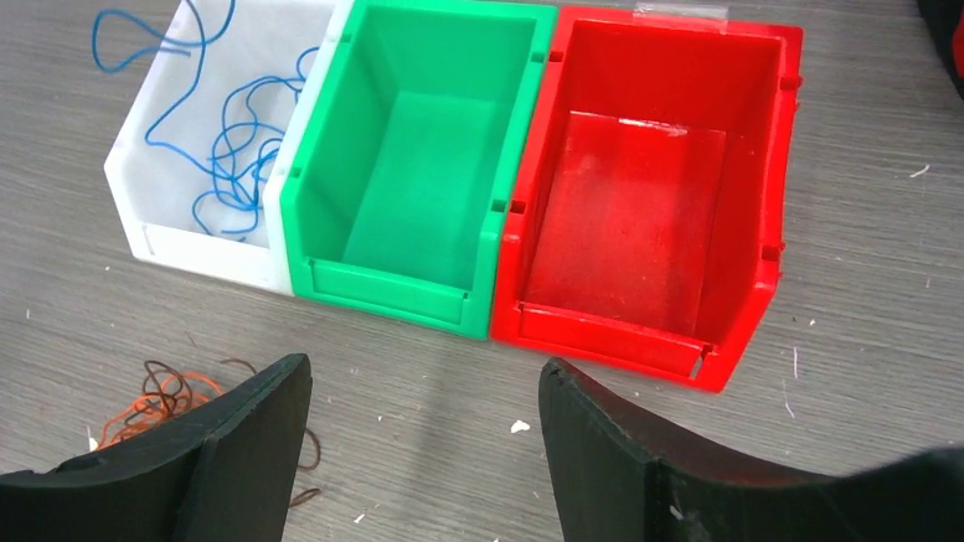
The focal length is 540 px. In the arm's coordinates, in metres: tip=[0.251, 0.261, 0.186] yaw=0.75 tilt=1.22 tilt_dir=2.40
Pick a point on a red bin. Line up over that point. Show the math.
Red bin: pixel (640, 266)
Spot straight below the gripper: (486, 432)
Gap right in the image ≈ 0.096 m
Gap up in the image ≈ 0.094 m
Image right, in the arm's axes = (cos(yaw), sin(yaw)) = (cos(0.75), sin(0.75)) = (0.732, 0.682)
Image up, in the arm's axes = (-sin(yaw), cos(yaw)) = (-0.682, 0.732)
Move = gap right · image right + gap up · image up = 0.096 · (0.732, 0.682) + 0.094 · (-0.682, 0.732) = (0.006, 0.134) m
Goal = tip + move = (0.251, 0.261) + (0.006, 0.134) = (0.257, 0.395) m
Length of the move = √(0.006² + 0.134²) = 0.134 m
Lined up already (within 0.02 m)? 0.134 ≥ 0.02, so no
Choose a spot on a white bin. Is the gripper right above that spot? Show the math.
White bin: pixel (278, 27)
Spot straight below the gripper: (486, 432)
Gap right in the image ≈ -0.122 m
Gap up in the image ≈ 0.258 m
Image right, in the arm's axes = (cos(yaw), sin(yaw)) = (cos(0.75), sin(0.75)) = (0.732, 0.682)
Image up, in the arm's axes = (-sin(yaw), cos(yaw)) = (-0.682, 0.732)
Move = gap right · image right + gap up · image up = -0.122 · (0.732, 0.682) + 0.258 · (-0.682, 0.732) = (-0.265, 0.106) m
Goal = tip + move = (0.251, 0.261) + (-0.265, 0.106) = (-0.014, 0.367) m
Length of the move = √((-0.265)² + 0.106²) = 0.285 m
Lined up (within 0.02 m)? 0.285 ≥ 0.02, so no
